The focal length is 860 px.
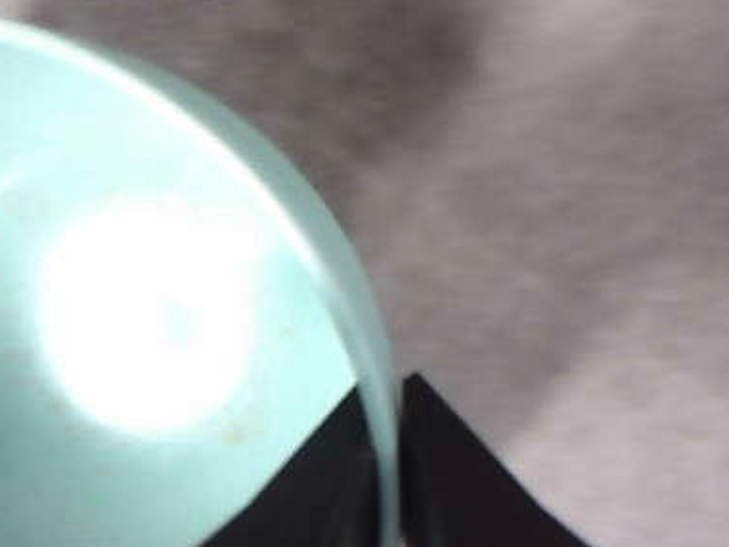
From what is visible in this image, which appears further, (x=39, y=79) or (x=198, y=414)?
(x=198, y=414)

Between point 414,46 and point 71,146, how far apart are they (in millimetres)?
60

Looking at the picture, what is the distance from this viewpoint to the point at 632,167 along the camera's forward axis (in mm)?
144

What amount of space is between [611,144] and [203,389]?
0.087m

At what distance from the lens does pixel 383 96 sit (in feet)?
0.487

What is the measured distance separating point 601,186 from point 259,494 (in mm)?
84

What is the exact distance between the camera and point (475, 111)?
146mm

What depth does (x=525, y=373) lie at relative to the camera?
0.523ft

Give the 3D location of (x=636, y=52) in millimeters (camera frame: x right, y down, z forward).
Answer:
(45, -36, 138)

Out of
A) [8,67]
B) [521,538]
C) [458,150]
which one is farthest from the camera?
[458,150]

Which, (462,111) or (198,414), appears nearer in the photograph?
(462,111)

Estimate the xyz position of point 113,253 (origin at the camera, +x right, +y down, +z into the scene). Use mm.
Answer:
(-45, -4, 158)

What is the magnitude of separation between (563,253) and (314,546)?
0.085 meters

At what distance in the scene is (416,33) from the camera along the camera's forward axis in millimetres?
144

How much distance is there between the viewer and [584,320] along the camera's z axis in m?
0.154

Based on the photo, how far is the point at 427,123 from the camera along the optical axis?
5.84 inches

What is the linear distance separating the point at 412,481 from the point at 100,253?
0.267 ft

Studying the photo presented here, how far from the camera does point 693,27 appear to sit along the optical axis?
0.135 meters

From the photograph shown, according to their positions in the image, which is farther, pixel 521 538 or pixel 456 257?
pixel 456 257

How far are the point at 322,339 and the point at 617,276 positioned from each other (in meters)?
0.053

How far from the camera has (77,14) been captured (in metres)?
0.154

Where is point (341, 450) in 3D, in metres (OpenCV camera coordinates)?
(-0.003, 0.020, 0.100)

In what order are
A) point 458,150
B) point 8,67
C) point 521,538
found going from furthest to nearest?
point 458,150 > point 8,67 > point 521,538
